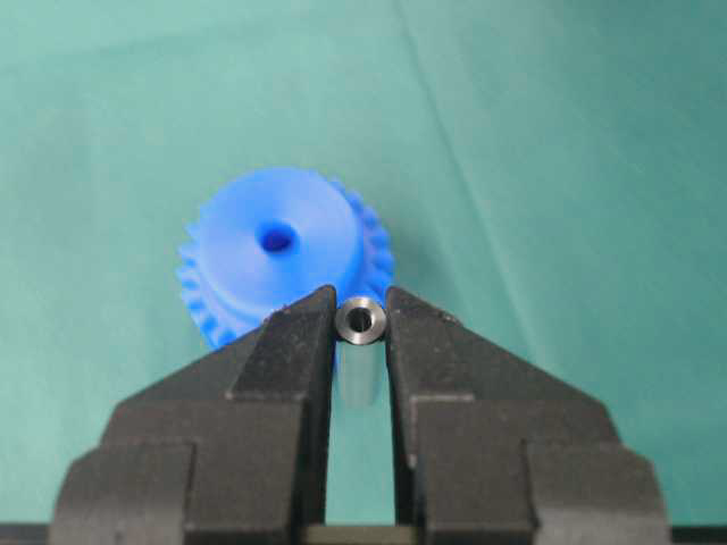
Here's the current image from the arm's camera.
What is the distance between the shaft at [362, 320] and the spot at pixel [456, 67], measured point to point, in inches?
I'd say 9.4 inches.
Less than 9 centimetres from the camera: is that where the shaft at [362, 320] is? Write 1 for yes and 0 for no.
0
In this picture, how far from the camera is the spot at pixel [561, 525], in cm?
The spot at pixel [561, 525] sits about 7.8 centimetres away.
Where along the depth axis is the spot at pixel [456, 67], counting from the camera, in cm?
Approximately 35.3 centimetres.
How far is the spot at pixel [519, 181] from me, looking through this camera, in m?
Somewhere near 0.321 metres.
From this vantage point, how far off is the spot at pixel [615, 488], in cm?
Looks like 7.8 centimetres.
